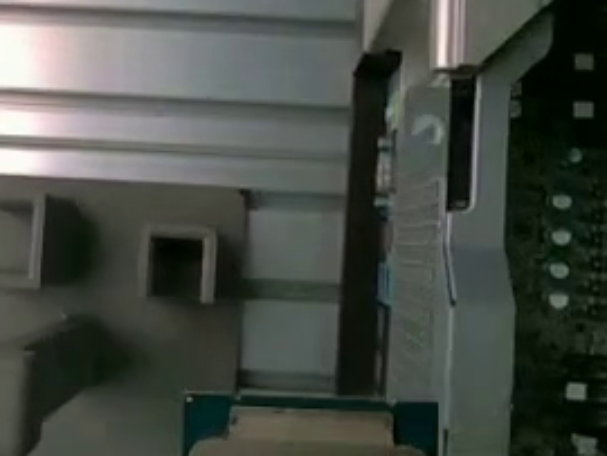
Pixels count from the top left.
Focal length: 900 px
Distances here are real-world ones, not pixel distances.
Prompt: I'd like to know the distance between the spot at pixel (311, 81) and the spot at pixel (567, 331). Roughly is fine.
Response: 155 mm

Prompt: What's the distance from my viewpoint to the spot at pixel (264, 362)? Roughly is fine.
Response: 400 mm

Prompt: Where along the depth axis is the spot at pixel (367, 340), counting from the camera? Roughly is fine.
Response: 384 mm

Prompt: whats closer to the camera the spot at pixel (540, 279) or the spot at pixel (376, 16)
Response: The spot at pixel (376, 16)

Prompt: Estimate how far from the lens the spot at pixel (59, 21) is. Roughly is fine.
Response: 399 mm

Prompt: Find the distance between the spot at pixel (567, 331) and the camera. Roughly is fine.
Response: 384 mm

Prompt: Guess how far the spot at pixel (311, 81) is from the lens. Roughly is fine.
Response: 404 mm

